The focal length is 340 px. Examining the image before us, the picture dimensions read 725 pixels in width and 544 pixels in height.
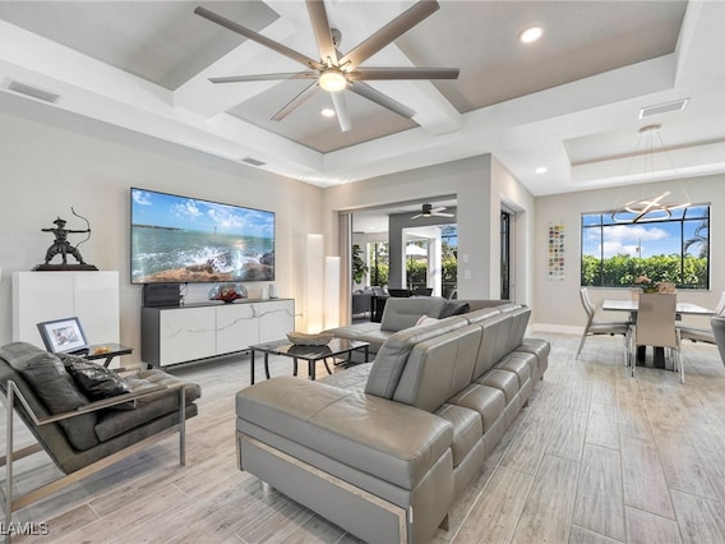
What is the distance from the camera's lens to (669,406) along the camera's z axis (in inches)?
120

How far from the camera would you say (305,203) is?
21.1ft

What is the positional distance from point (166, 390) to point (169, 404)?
5.9 inches

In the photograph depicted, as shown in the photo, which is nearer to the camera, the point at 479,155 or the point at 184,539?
the point at 184,539

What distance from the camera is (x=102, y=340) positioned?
362 centimetres

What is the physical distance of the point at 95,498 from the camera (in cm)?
188

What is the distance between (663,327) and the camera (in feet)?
13.1

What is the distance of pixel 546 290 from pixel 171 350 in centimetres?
697

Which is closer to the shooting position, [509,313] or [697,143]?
[509,313]

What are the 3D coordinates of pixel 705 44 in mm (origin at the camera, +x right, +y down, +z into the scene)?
(2482, -1649, 2414)

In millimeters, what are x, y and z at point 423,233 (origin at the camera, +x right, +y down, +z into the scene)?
(1784, -1141, 9902)

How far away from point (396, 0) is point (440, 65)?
3.83ft

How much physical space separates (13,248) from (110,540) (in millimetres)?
3160

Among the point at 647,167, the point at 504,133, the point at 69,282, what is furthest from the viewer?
the point at 647,167

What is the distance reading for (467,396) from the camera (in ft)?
6.84

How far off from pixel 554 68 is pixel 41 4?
14.1 feet

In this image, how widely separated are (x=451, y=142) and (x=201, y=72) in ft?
9.53

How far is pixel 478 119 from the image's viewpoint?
411 centimetres

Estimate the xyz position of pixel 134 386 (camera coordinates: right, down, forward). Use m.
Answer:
(-1.50, 0.75, 2.28)

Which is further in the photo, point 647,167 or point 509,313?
point 647,167

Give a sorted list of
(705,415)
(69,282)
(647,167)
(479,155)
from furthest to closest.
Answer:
1. (647,167)
2. (479,155)
3. (69,282)
4. (705,415)

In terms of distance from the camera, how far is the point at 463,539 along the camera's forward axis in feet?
5.09

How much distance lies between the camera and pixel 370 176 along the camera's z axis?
6.01 m
